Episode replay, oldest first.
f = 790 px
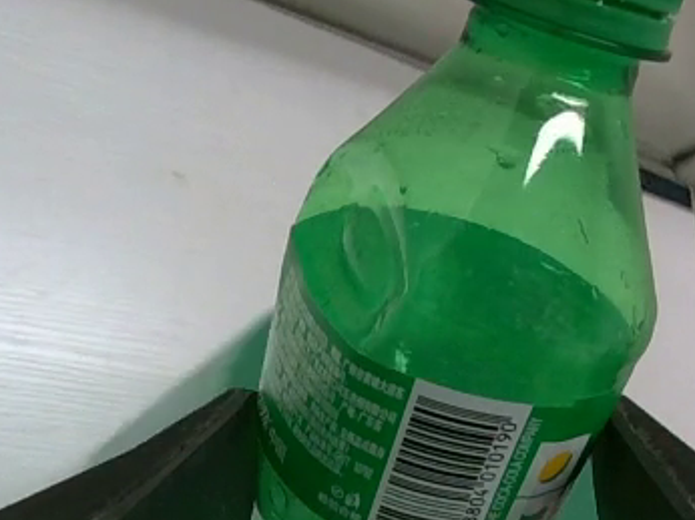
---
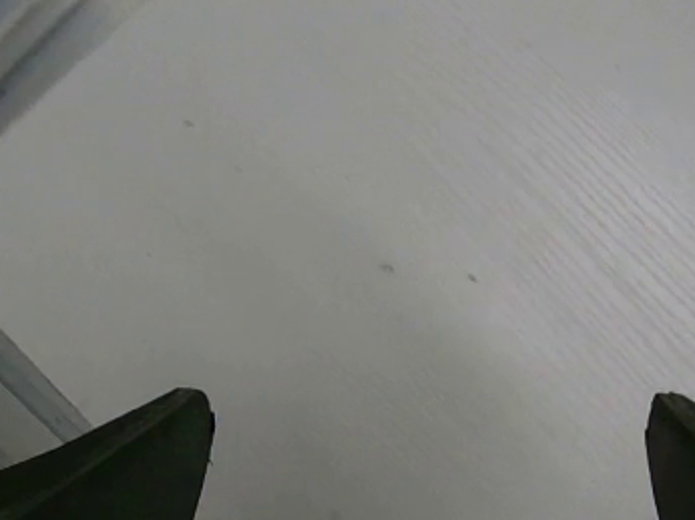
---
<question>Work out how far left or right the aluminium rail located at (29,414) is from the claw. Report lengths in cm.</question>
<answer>17.6 to the left</answer>
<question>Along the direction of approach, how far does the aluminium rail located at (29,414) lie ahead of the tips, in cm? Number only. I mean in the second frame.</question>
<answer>9.7</answer>
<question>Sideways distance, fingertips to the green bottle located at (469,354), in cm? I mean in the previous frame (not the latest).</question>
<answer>0.8 to the right</answer>
